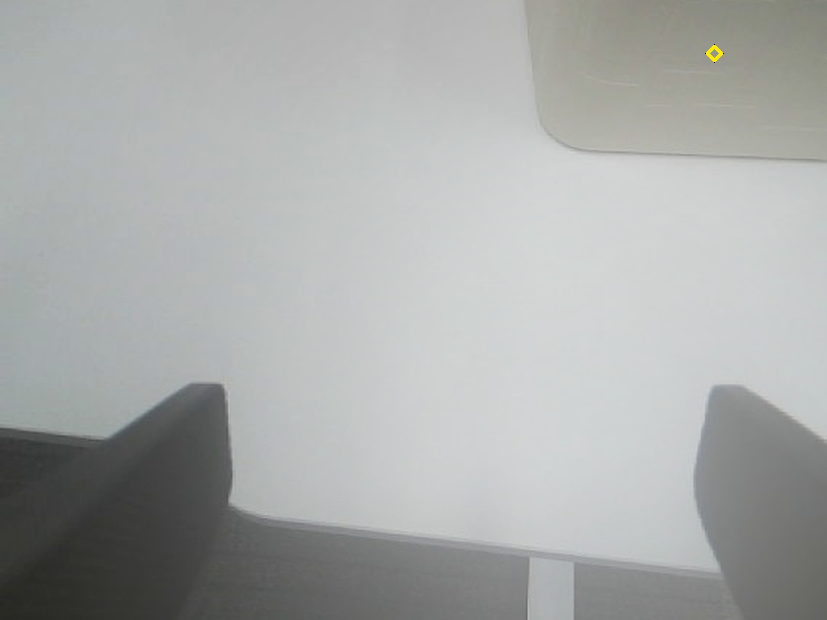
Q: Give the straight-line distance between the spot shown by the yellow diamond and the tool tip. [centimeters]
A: 31.2
